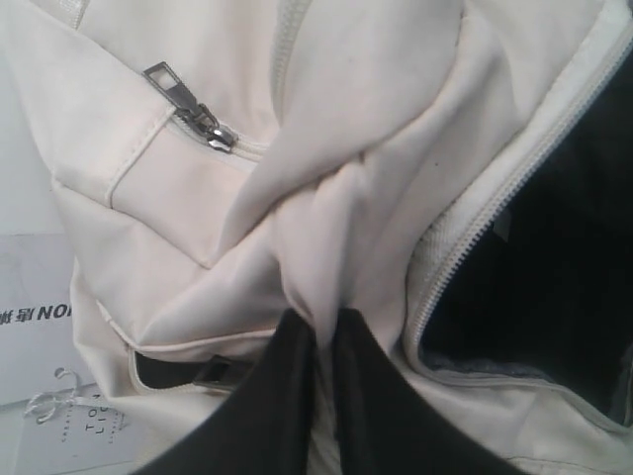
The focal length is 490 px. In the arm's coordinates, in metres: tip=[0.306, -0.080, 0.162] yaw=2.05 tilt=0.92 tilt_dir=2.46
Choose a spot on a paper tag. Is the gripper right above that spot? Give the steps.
Paper tag: at (40, 328)
Going straight down, the gripper lands at: (158, 304)
Offset right in the image ≈ -0.006 m
Offset up in the image ≈ -0.020 m
Image right, in the arm's axes = (cos(yaw), sin(yaw)) = (cos(2.05), sin(2.05)) = (-0.461, 0.887)
Image up, in the arm's axes = (-sin(yaw), cos(yaw)) = (-0.887, -0.461)
Move = offset right × image right + offset up × image up = -0.006 × (-0.461, 0.887) + (-0.020) × (-0.887, -0.461) = (0.021, 0.004) m
Goal = tip + move = (0.306, -0.080) + (0.021, 0.004) = (0.327, -0.076) m
Distance to move = √(0.021² + 0.004²) = 0.021 m
Lined up (within 0.02 m)? 0.021 ≥ 0.02, so no
